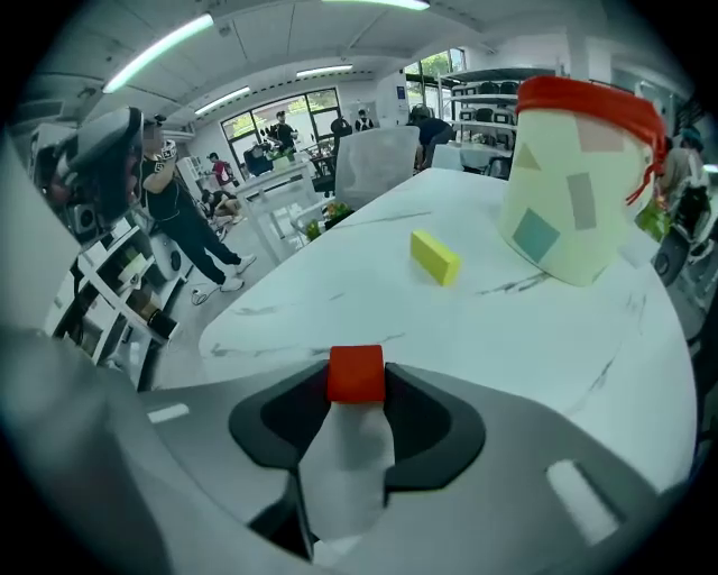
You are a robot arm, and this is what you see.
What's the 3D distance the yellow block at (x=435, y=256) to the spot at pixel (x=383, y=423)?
Approximately 0.143 meters.
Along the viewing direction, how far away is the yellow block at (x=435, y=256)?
The depth is 0.151 meters.
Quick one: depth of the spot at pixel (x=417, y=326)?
Around 0.135 meters.
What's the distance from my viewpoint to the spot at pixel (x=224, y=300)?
Somewhere near 1.416 meters.
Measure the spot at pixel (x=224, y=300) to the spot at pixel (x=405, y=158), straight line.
Straight line: 1.854 meters.
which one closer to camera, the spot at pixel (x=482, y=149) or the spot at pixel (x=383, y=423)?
The spot at pixel (x=383, y=423) is closer.
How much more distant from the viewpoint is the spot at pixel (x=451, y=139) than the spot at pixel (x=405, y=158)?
My estimate is 1.347 meters.
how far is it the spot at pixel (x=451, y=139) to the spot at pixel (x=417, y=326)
Around 3.111 meters.
